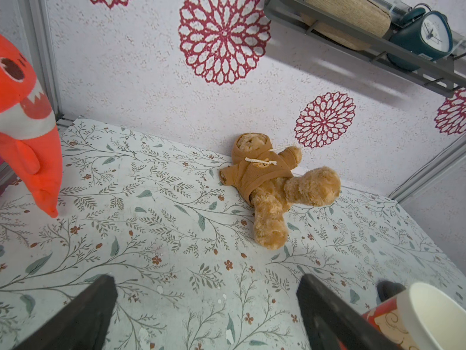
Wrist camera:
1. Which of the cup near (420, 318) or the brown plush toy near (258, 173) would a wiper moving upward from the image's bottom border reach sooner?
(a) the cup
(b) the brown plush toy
(a)
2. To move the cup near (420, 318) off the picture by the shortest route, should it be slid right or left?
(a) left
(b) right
(b)
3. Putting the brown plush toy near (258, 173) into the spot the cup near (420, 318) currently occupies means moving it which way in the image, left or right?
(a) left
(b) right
(b)
